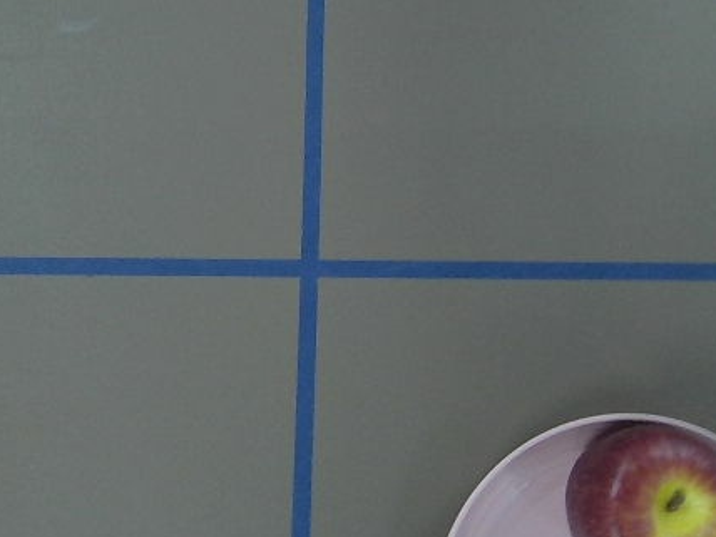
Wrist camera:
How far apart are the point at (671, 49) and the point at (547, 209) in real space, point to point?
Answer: 12.2 centimeters.
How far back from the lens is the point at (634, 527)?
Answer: 33.9 centimeters.
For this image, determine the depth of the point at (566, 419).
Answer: 42.1 centimeters.
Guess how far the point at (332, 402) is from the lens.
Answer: 42.4 centimeters.
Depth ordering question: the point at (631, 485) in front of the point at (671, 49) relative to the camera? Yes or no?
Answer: Yes.
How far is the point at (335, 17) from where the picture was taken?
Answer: 46.0 centimeters.
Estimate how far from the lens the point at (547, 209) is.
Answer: 44.0 centimeters.
